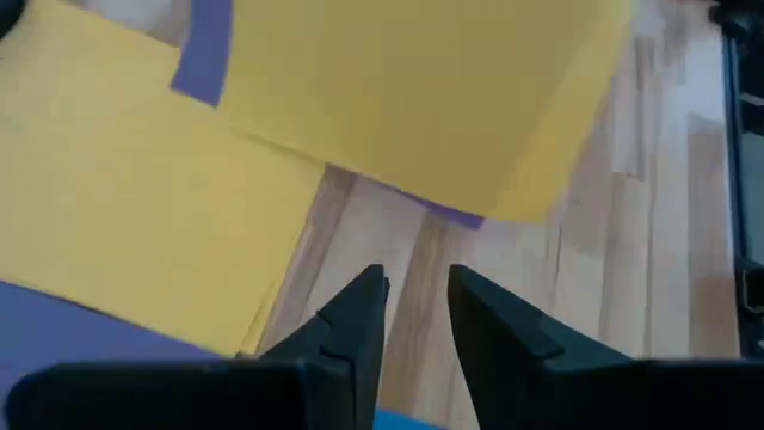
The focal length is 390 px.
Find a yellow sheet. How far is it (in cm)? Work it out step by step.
Position in the image: (155, 207)
Edges: (86, 305), (168, 88)
Apparent size = √((168 − 86)² + (305 − 88)²) = 232 px
Real size ≈ 19.4 cm
Distance from the camera = focal length × real size ÷ apparent size = 390 × 19.4 ÷ 232 = 32.6 cm
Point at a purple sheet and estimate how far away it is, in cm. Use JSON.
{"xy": [54, 332], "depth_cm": 26.7}
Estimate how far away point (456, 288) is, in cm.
9.6
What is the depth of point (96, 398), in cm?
3.6
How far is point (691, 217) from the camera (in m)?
0.40
